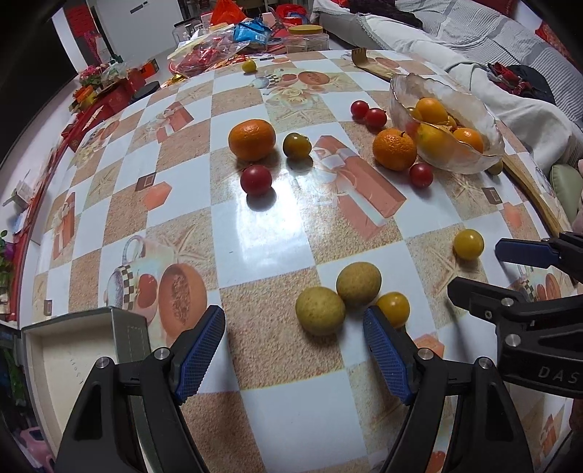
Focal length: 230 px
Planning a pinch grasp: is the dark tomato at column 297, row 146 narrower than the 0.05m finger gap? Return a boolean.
true

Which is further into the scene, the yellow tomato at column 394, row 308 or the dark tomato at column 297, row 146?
the dark tomato

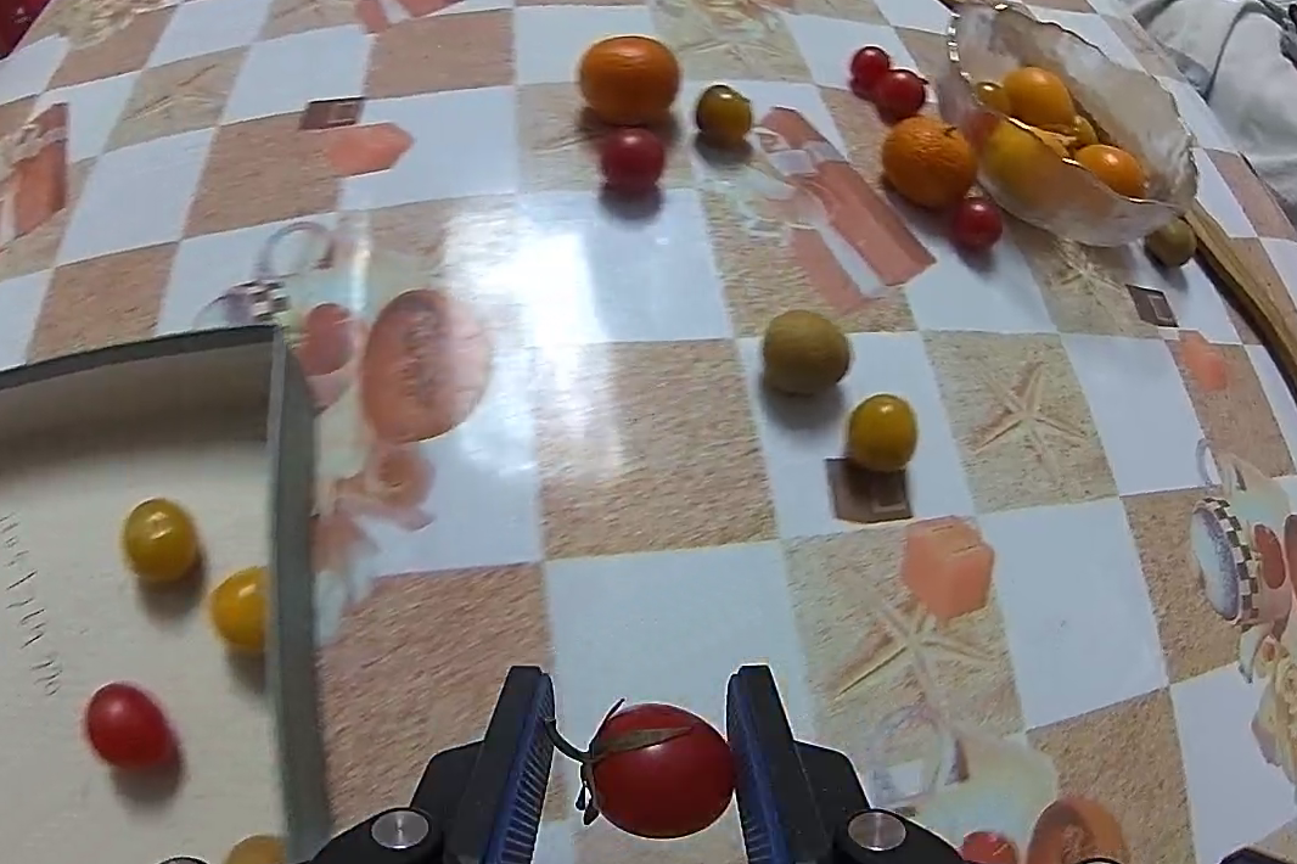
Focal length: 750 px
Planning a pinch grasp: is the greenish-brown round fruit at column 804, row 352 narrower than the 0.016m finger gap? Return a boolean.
false

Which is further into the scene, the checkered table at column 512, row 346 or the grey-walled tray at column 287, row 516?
the checkered table

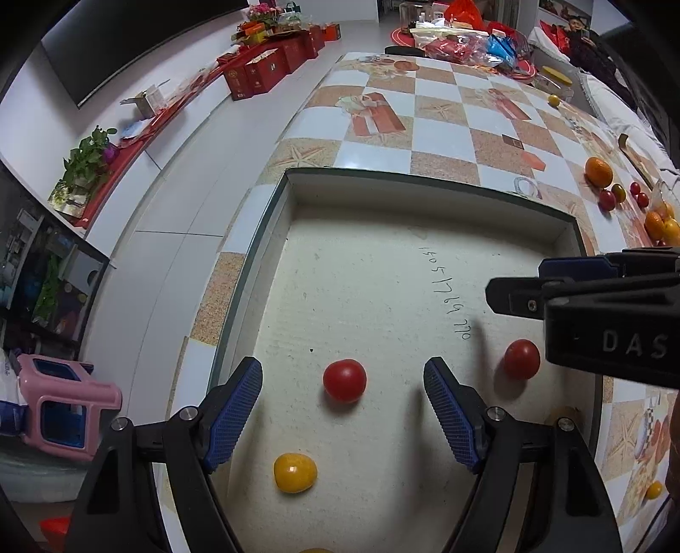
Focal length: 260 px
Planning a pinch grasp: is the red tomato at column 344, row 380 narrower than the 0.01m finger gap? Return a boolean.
false

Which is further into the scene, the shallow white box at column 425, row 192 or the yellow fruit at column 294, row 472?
the shallow white box

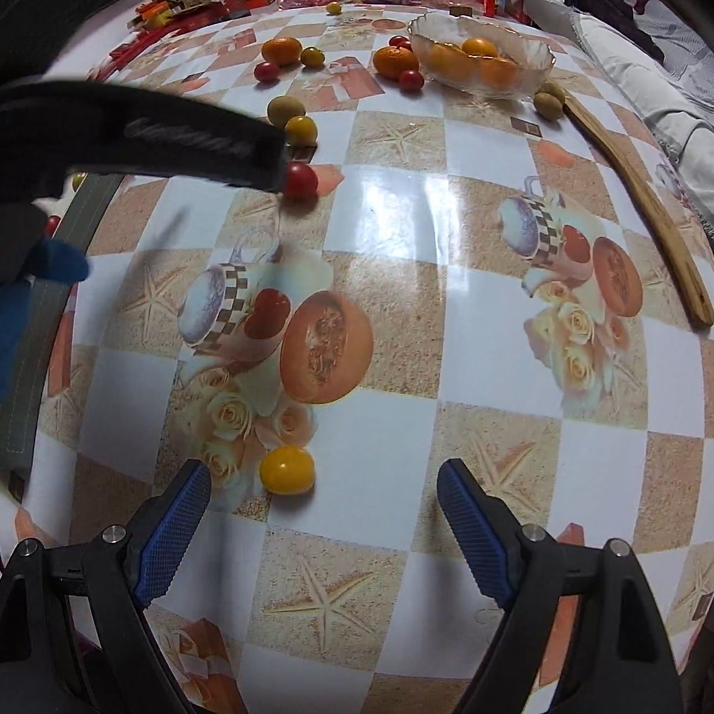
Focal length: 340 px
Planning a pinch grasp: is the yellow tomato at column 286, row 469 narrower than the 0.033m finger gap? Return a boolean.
true

